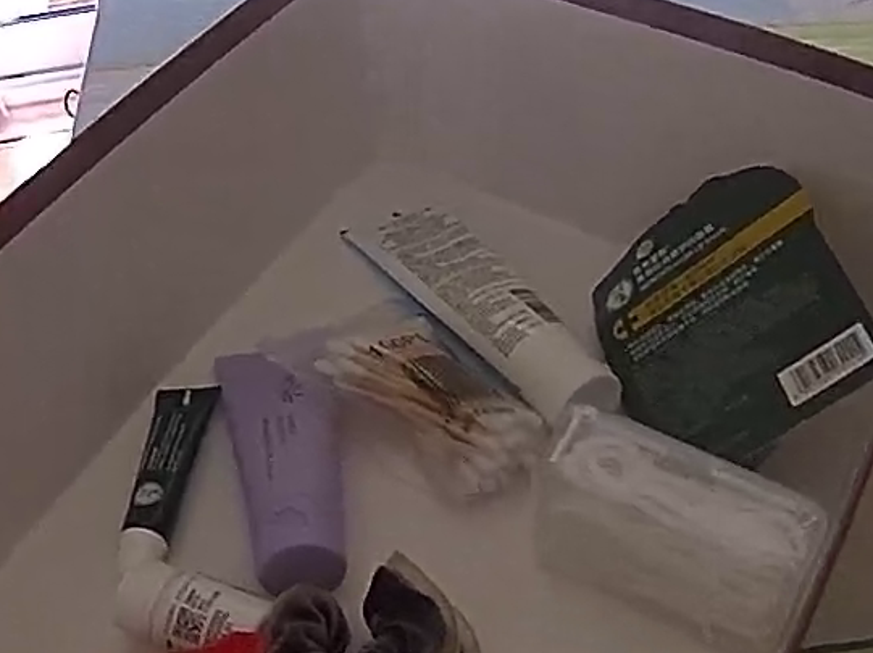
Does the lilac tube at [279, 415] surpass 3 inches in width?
no
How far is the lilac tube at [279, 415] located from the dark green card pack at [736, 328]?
6.2 inches
